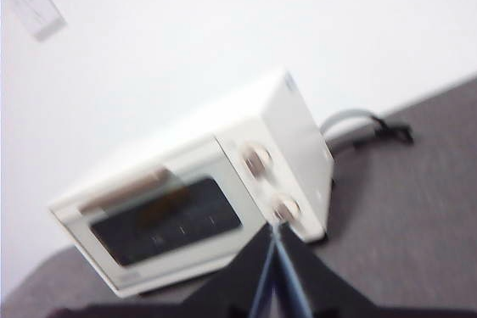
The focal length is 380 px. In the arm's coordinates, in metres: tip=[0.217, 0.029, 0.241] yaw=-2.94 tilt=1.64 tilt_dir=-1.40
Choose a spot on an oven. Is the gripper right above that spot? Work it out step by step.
Oven: pixel (204, 193)
Going straight down, the gripper lands: below the image
Gap right in the image ≈ -0.137 m
Gap up in the image ≈ 0.350 m
Image right, in the arm's axes = (cos(yaw), sin(yaw)) = (cos(-2.94), sin(-2.94)) = (-0.980, -0.200)
Image up, in the arm's axes = (-sin(yaw), cos(yaw)) = (0.200, -0.980)
Move = gap right * image right + gap up * image up = -0.137 * (-0.980, -0.200) + 0.350 * (0.200, -0.980) = (0.204, -0.316) m
Goal = tip + move = (0.217, 0.029) + (0.204, -0.316) = (0.421, -0.287) m
Distance to move = sqrt(0.204^2 + (-0.316)^2) = 0.376 m
Lined up (within 0.02 m)? 0.376 >= 0.02, so no
